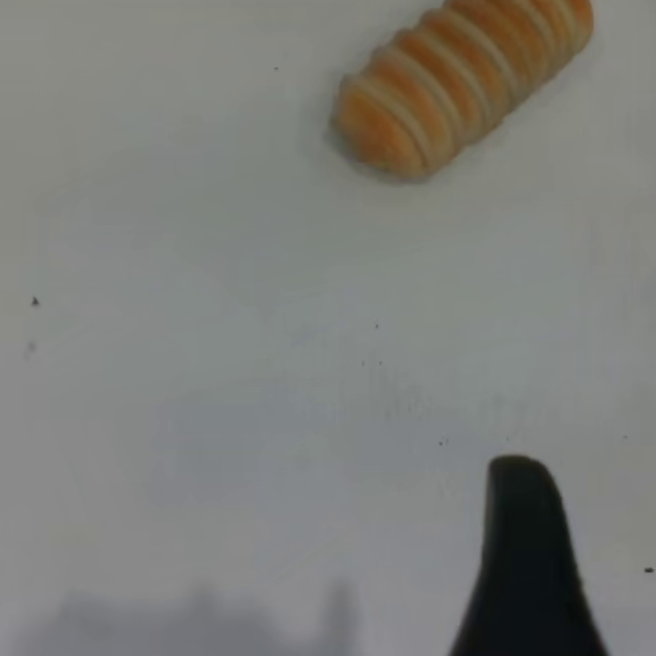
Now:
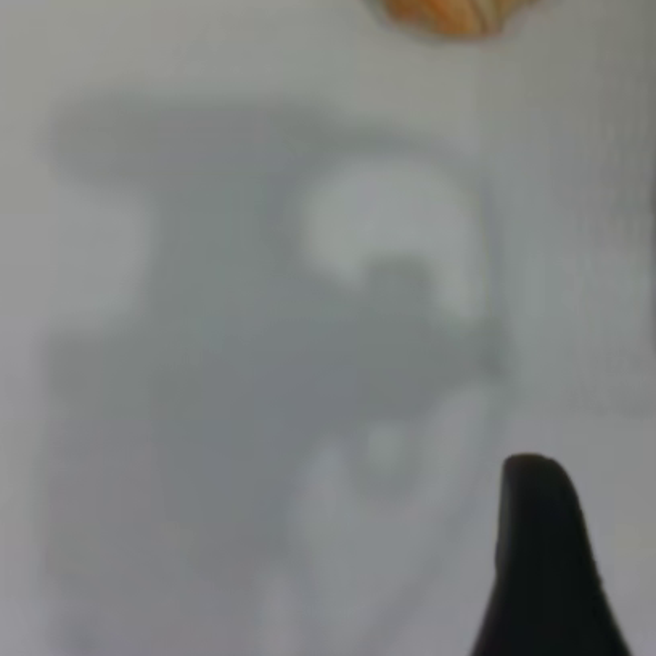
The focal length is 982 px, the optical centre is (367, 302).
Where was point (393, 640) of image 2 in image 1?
[363, 643]
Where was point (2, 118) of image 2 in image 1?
[83, 219]
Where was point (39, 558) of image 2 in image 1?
[69, 553]
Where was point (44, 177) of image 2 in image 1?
[108, 260]
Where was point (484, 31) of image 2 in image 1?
[425, 164]
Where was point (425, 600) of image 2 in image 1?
[391, 607]
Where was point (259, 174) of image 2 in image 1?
[265, 264]
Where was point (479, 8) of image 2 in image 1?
[421, 147]
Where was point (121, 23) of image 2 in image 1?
[173, 163]
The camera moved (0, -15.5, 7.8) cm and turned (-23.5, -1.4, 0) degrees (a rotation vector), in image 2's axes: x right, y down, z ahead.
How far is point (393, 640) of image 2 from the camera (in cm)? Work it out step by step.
Same point in image 1: (363, 643)
Lens distortion: small
Without the rotation = (363, 643) rotated by (23.5, 1.4, 0) degrees = (387, 227)
Disparity in y = 227 - 640 = -413 px
Pixels from centre = 227 - 302 = -75 px
Depth = (focal length * move down - pixels from centre * move ahead) / disparity = (982 * (-15.5) - (-75) * 7.8) / (-413) = (-15221 - (-585)) / (-413) = -14636 / (-413) = 35.4 cm
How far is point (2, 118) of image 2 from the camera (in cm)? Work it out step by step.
Same point in image 1: (83, 219)
Lens distortion: small
Without the rotation = (83, 219) rotated by (23.5, 1.4, 0) degrees = (74, -225)
Disparity in y = -225 - 118 = -343 px
Pixels from centre = -225 - 302 = -527 px
Depth = (focal length * move down - pixels from centre * move ahead) / disparity = (982 * (-15.5) - (-527) * 7.8) / (-343) = (-15221 - (-4110.6)) / (-343) = -11110.4 / (-343) = 32.4 cm
